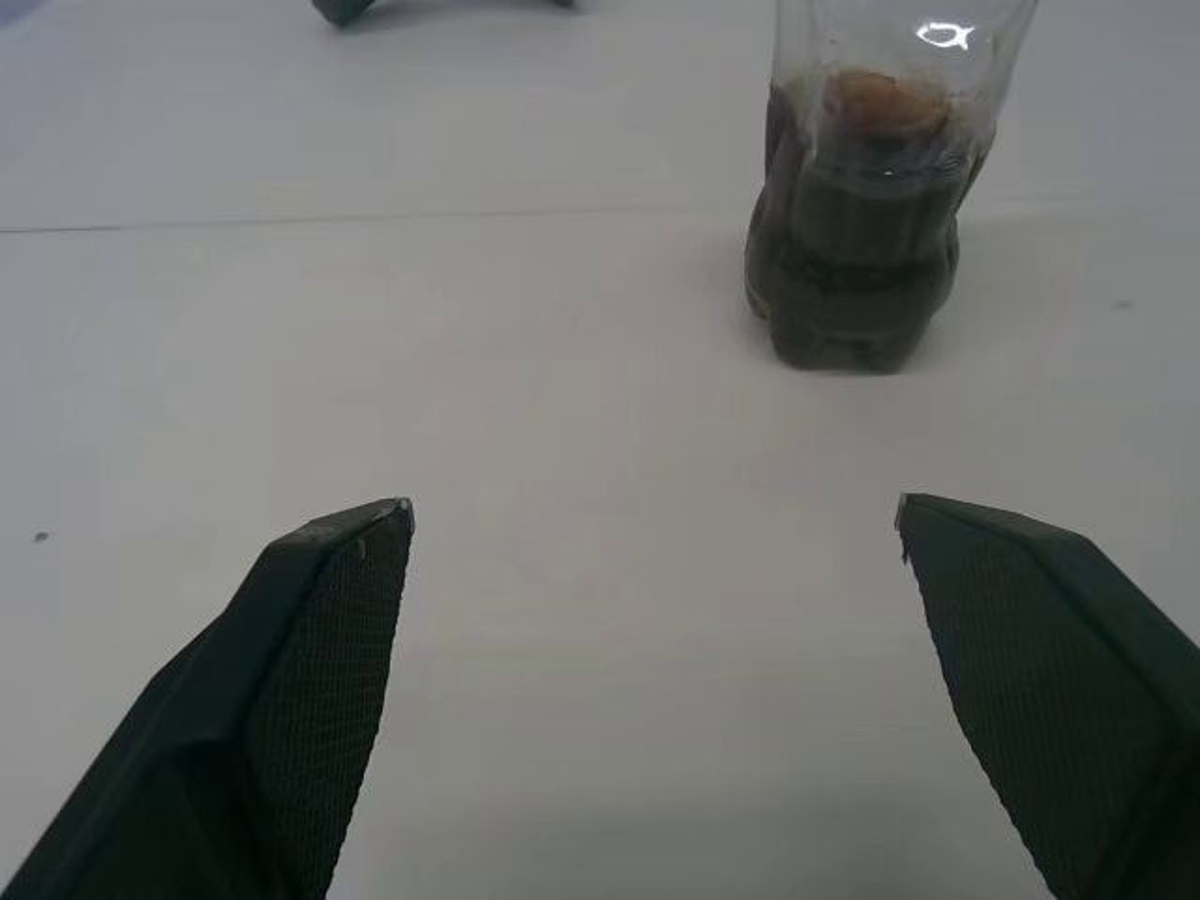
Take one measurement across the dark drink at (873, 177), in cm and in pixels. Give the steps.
Physical size ≈ 5.5 cm
Edge pixels: (765, 164), (970, 190)
Apparent size = √((970 - 765)² + (190 - 164)²) = 207 px
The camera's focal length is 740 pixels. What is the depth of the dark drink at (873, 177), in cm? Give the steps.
Distance = focal length × physical size / apparent size = 740 × 5.5 / 207 = 19.7 cm
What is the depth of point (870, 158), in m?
0.18
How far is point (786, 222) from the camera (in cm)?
20.7
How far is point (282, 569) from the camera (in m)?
0.07
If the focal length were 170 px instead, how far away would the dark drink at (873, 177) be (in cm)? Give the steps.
Distance = focal length × physical size / apparent size = 170 × 5.5 / 207 = 4.5 cm
